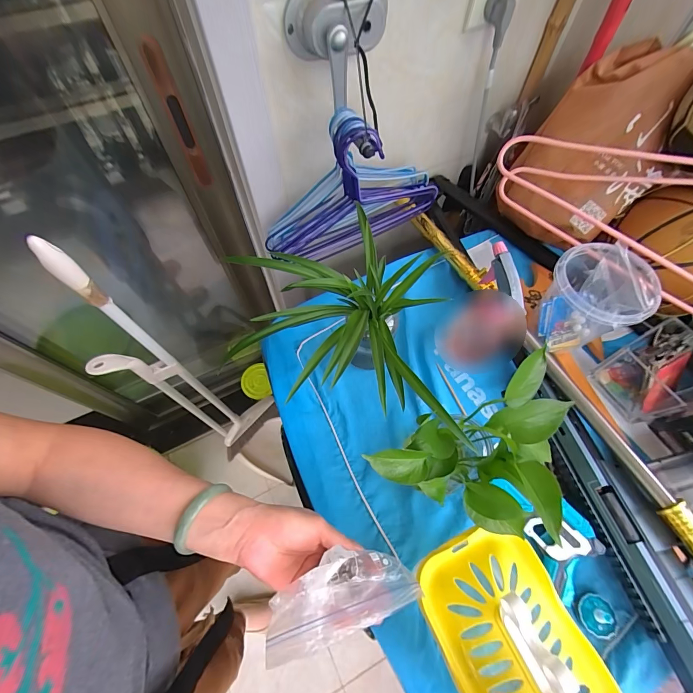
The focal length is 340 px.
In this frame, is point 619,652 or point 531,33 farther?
point 531,33

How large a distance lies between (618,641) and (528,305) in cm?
44.5

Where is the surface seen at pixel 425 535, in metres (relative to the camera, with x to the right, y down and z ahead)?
(0.101, 0.239, 0.427)

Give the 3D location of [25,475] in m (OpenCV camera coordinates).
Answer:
(-0.280, 0.113, 0.294)

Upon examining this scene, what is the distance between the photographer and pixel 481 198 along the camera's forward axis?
73.1 cm

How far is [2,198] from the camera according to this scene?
1.639 meters

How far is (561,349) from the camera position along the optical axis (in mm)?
534

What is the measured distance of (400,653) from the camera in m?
0.369

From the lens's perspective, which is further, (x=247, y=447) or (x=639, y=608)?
(x=247, y=447)

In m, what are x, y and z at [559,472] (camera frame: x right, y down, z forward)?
(0.276, 0.163, 0.437)

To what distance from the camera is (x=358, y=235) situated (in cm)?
59.9

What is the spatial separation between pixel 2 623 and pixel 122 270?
4.460 feet

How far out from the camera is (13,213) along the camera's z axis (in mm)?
1643

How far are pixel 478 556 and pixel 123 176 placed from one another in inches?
89.86

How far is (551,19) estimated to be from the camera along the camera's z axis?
1.798 ft

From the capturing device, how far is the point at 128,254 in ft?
3.768

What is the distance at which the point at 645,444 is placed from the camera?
19.29 inches

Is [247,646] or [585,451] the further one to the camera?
[247,646]

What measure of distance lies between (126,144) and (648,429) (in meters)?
2.281

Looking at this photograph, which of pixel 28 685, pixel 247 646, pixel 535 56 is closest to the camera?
pixel 28 685

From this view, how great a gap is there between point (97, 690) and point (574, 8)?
101.9 cm

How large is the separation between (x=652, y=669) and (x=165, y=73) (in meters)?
0.923

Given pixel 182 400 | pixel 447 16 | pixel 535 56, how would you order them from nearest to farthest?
1. pixel 447 16
2. pixel 535 56
3. pixel 182 400
